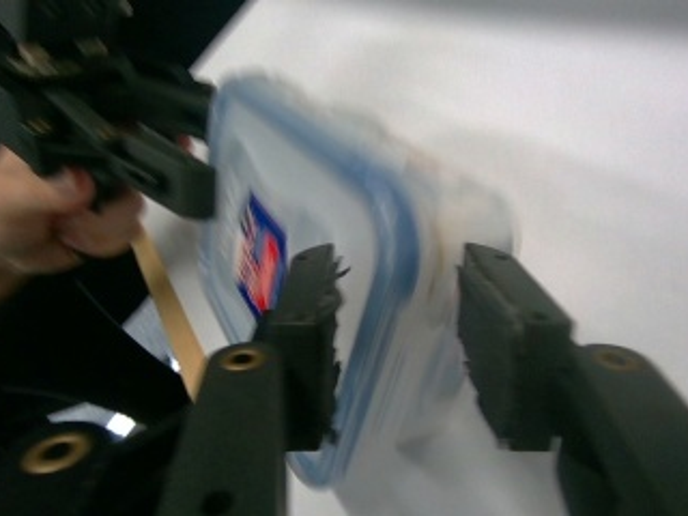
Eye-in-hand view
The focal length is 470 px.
Estimate how far from the lens the container at (314,181) is. Report lengths in centimetres. Format: JSON -> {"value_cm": 11.0}
Answer this for the image: the point at (364,224) closer to the camera than the point at (562,271)? Format: JSON -> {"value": true}
Between the point at (364,224) and the point at (484,39), what's the distance, in centimetres? Format: JSON -> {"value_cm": 17.6}
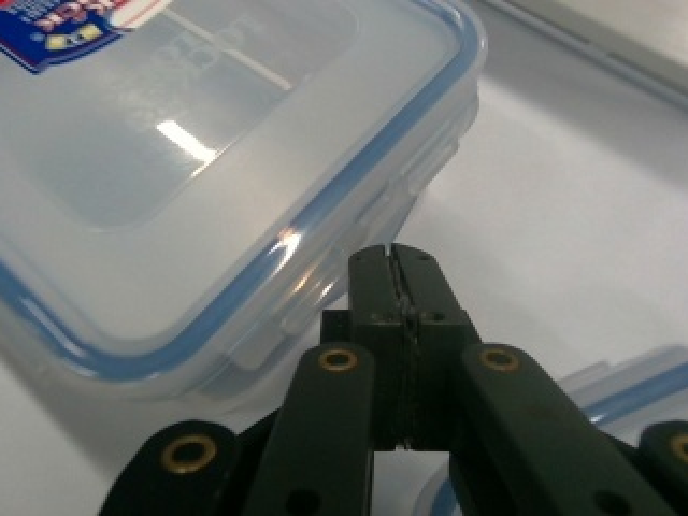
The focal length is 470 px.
Estimate how far from the lens the point at (665,170) is. Report lengths in centimetres. Format: JSON -> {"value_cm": 18.0}
Answer this for the image: the blue-sealed snap lid at (119,138) closer to the camera than the point at (607,312)? Format: JSON -> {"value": false}
Between the point at (607,312) and the point at (510,56), what's the distance, in centimetres? Format: JSON -> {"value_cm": 12.1}
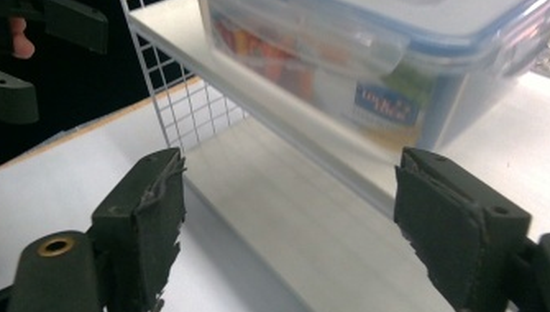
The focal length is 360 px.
Estimate how far from the lens the large box at (406,55) is. Report lengths in centimetres. Format: JSON -> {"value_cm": 13.3}
Answer this for the image: the point at (276,123) closer to the camera than the point at (261,275)? Format: JSON -> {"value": true}
Between the large box at (406,55) and the point at (325,91), what's the distance, in centimetres? Format: JSON -> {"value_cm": 5.5}
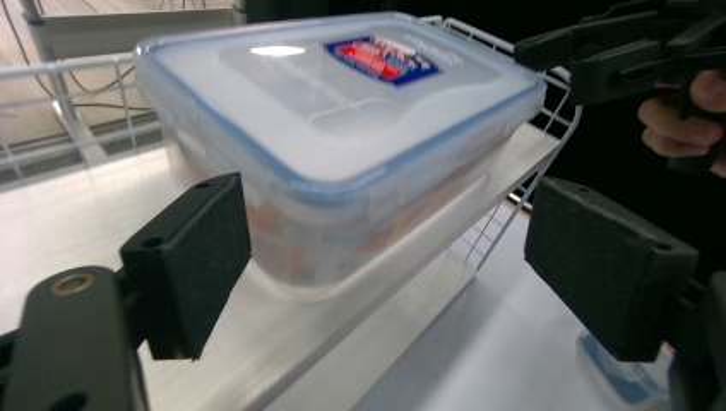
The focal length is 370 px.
Estimate how far from the lens the box at (343,129) is. Report lengths in centimetres. Format: JSON -> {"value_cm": 13.8}
Answer this for the image: the point at (285,326) closer to the camera than the point at (673,262)? Format: JSON -> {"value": false}
Between the point at (673,262) and the box at (343,129), what's the distance, in centimetres? Format: JSON -> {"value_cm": 10.3}
